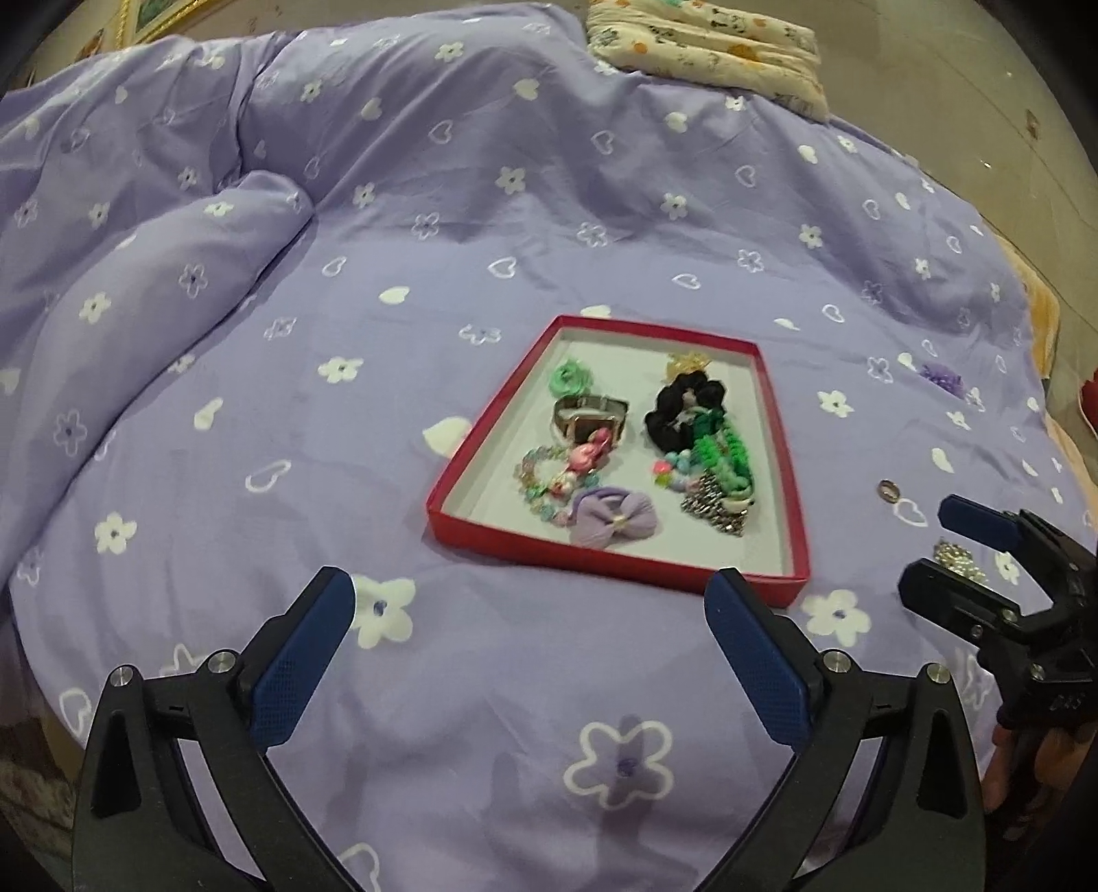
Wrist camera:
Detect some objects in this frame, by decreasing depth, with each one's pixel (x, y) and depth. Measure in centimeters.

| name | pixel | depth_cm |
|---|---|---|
| green hair tie | [571, 378] | 36.6 |
| yellow hair clip | [690, 362] | 35.5 |
| black scrunchie | [661, 426] | 29.6 |
| wristwatch | [578, 418] | 29.5 |
| green hair tie | [705, 422] | 28.3 |
| colorful beaded bracelet | [677, 472] | 28.1 |
| colorful beaded bracelet | [550, 500] | 26.7 |
| silver chain jewelry | [704, 503] | 24.8 |
| purple bow | [600, 514] | 23.4 |

